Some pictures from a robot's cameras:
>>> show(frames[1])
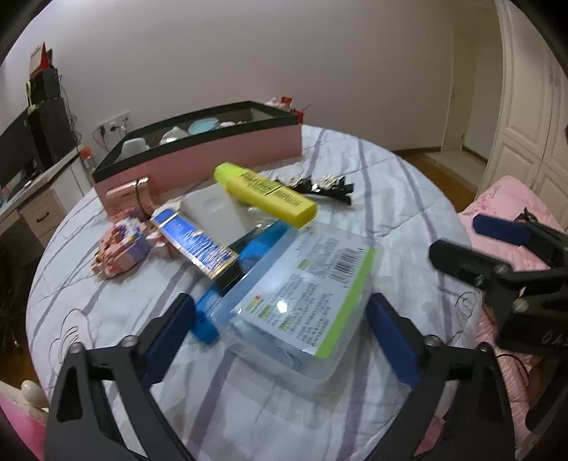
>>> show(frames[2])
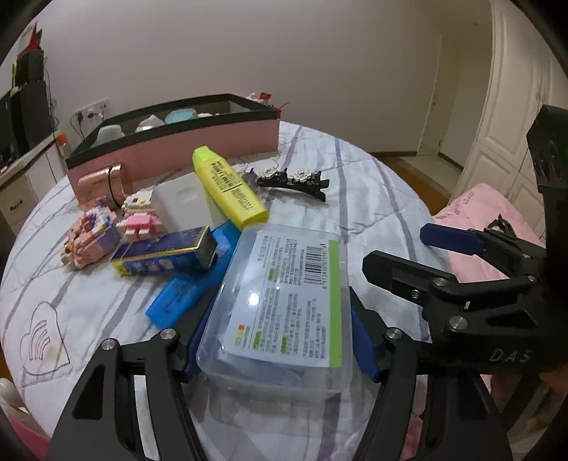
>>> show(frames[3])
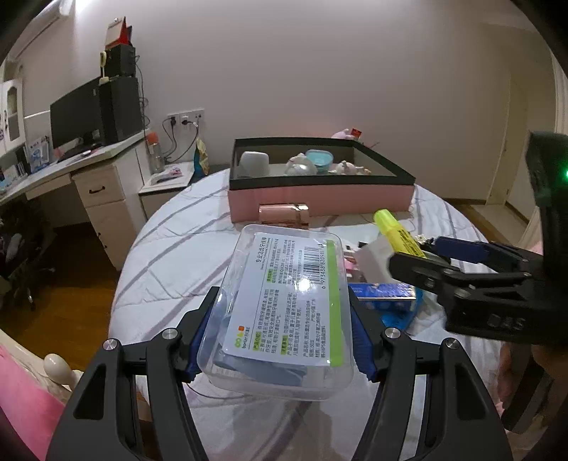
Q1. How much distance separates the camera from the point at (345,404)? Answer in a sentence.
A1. It's roughly 10.5 centimeters from the lens.

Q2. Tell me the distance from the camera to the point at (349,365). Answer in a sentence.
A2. Its depth is about 6.7 centimeters.

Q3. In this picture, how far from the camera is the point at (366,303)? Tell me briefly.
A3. 15.9 centimeters or so.

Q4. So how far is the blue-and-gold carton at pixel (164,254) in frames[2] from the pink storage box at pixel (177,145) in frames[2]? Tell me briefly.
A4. Looks like 16.3 centimeters.

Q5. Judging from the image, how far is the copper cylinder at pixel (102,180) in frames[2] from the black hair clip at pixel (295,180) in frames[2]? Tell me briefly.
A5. Best guess: 18.2 centimeters.

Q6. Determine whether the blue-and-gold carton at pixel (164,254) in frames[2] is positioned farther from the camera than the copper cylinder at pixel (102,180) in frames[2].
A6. No

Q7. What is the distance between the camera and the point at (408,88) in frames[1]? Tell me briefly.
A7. 156.7 centimeters or so.

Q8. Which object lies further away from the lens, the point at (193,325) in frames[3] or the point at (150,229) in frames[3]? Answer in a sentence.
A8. The point at (150,229) in frames[3] is further.

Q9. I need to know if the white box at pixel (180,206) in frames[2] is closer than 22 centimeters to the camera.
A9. Yes

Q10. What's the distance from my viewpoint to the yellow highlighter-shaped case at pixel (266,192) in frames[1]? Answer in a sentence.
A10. That's 14.2 centimeters.

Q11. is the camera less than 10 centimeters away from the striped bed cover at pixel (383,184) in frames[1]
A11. No

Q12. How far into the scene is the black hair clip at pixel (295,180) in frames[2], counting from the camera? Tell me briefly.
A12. Looks like 18.7 centimeters.

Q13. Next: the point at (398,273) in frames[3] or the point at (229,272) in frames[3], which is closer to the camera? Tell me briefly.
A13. Should be the point at (229,272) in frames[3].

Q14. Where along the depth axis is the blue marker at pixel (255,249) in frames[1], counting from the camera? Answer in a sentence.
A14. The blue marker at pixel (255,249) in frames[1] sits about 13.5 centimeters away.

